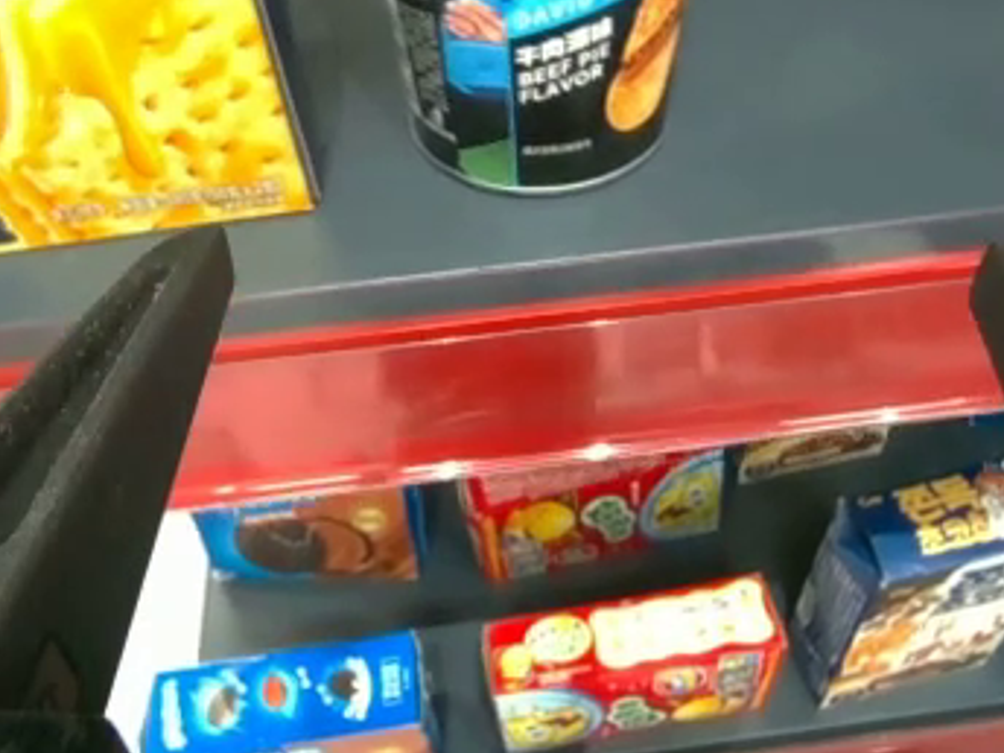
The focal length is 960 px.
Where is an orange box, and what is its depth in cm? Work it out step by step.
Position in the image: (605, 669)
Opposite edges: (492, 690), (782, 638)
Size in the image = √((782 − 492)² + (690 − 638)²) = 295 px
True size ≈ 14.2 cm
Distance from the camera = focal length × true size ÷ size in the image = 960 × 14.2 ÷ 295 = 46.2 cm
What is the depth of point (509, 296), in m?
0.208
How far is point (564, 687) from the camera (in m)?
0.457
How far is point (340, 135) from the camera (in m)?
0.236
